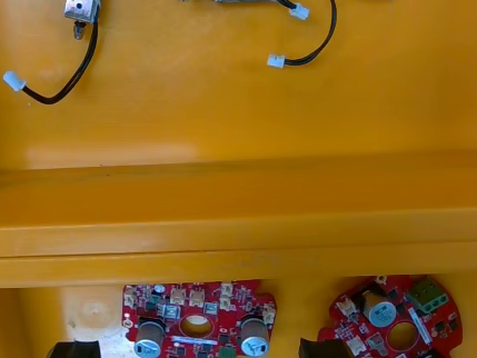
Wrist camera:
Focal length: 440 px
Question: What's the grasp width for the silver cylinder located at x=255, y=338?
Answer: 1.5 centimeters

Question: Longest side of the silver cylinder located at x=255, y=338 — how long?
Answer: 2.1 centimeters

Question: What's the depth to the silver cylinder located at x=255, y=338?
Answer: 24.4 centimeters

